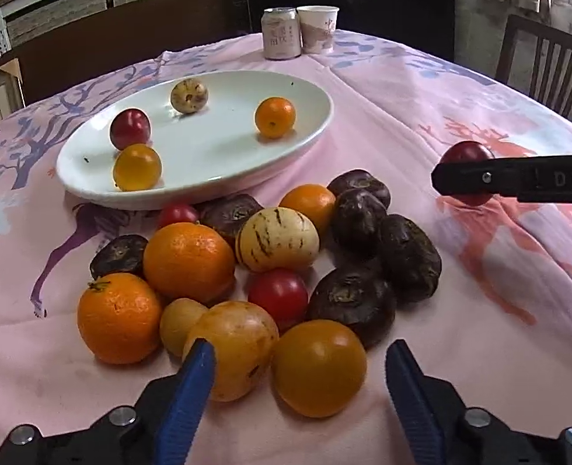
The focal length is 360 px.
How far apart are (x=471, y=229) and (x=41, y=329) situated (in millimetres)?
280

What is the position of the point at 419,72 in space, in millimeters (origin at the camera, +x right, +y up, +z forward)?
(184, 229, 447)

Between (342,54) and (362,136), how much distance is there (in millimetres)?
316

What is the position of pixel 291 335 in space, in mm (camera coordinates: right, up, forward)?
(2, -39, 135)

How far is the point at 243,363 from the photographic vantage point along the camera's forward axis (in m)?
0.127

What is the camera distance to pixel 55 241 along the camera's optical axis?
24.1cm

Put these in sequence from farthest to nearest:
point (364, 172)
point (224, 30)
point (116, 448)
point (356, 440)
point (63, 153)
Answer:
1. point (224, 30)
2. point (63, 153)
3. point (364, 172)
4. point (356, 440)
5. point (116, 448)

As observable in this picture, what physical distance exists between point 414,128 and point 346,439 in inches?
11.68

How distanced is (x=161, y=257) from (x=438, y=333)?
138 millimetres

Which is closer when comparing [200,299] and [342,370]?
[342,370]

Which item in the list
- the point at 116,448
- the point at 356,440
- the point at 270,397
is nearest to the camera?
the point at 116,448

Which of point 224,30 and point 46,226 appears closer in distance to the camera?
point 46,226

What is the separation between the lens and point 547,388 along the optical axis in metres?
0.120

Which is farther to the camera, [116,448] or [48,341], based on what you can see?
[48,341]

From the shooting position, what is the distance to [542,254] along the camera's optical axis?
187 mm

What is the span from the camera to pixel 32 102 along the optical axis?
39.59 inches

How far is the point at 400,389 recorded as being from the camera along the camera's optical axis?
9.6 cm

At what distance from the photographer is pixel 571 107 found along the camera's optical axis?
67.9 centimetres

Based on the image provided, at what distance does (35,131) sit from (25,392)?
470 millimetres

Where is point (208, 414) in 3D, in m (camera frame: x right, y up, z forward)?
(-0.035, -0.078, 0.139)

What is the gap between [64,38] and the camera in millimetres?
961

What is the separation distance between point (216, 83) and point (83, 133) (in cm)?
16.5

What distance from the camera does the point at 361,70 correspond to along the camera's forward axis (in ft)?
1.567
